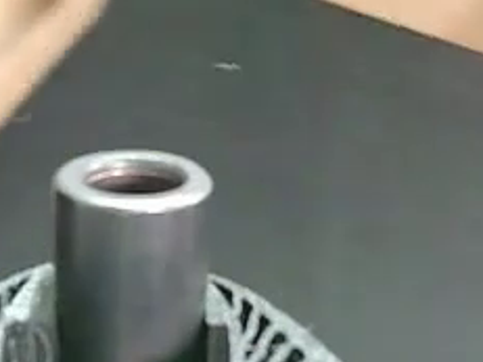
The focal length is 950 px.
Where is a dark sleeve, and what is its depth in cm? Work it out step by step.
Position in the image: (130, 337)
Edges: (55, 309), (203, 309)
Size in pixels = 203 - 55 = 148 px
Physical size: about 1.9 cm
Depth = focal length * physical size / size in pixels = 950 * 1.9 / 148 = 12.2 cm
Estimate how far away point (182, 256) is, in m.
0.117
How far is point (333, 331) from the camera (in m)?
0.333
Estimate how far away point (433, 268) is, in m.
0.364
